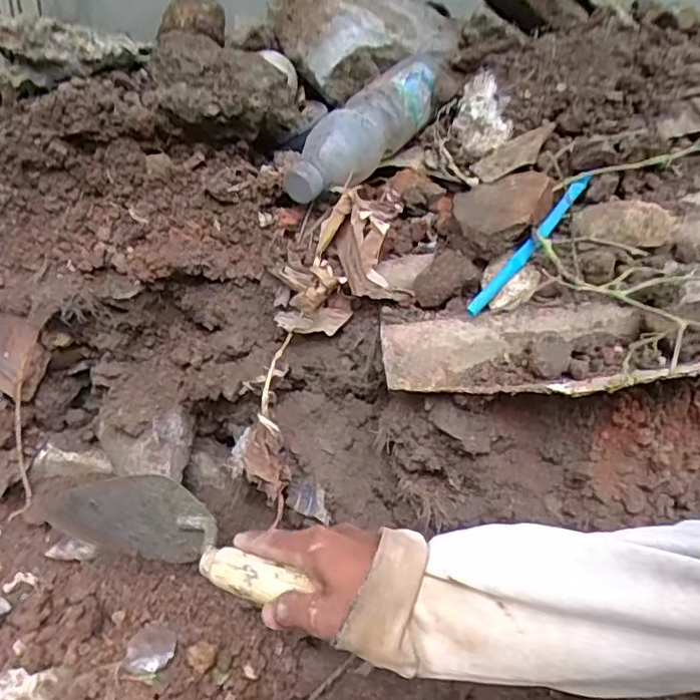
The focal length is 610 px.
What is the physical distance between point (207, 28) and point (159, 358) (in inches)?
13.15

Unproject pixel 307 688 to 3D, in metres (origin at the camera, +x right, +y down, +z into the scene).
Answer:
(-0.038, 0.300, 0.541)

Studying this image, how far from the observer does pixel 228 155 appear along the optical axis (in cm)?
55.8

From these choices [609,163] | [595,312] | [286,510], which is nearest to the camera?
[595,312]

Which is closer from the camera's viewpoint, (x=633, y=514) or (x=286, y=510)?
(x=633, y=514)

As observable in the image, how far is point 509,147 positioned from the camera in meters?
0.517

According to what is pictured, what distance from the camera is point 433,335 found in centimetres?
44.1

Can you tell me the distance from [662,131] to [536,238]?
160 millimetres

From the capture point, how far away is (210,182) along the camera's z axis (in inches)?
21.02

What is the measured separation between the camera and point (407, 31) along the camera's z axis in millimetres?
598

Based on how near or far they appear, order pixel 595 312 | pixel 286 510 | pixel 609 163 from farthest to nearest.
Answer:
pixel 286 510, pixel 609 163, pixel 595 312

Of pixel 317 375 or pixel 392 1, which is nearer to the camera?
pixel 317 375

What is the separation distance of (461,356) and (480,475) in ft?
0.315

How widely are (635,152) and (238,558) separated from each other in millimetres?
443

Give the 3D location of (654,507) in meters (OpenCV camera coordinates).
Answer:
(0.218, 0.113, 0.437)

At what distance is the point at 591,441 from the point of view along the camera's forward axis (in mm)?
446

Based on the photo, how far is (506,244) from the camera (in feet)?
1.502

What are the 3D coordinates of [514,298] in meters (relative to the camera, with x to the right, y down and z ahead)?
(0.121, -0.038, 0.446)

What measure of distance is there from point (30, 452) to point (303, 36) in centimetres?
48.2

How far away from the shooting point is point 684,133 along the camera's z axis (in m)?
0.514

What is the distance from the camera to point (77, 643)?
1.727ft

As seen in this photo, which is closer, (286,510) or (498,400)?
(498,400)

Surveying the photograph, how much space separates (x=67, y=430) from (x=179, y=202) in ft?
0.812
